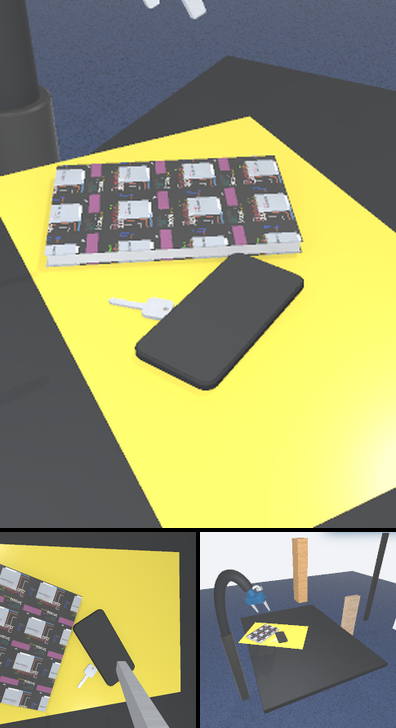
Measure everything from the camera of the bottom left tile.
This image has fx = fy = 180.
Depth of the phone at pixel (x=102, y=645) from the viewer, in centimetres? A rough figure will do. about 35 centimetres
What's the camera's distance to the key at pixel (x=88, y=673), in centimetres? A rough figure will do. about 35 centimetres
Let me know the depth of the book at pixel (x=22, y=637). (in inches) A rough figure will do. about 12 inches
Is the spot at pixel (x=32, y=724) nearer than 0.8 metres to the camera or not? yes
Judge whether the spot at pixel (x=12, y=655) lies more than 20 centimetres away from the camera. yes
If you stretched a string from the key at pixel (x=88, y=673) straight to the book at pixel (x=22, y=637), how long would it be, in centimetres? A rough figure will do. about 14 centimetres
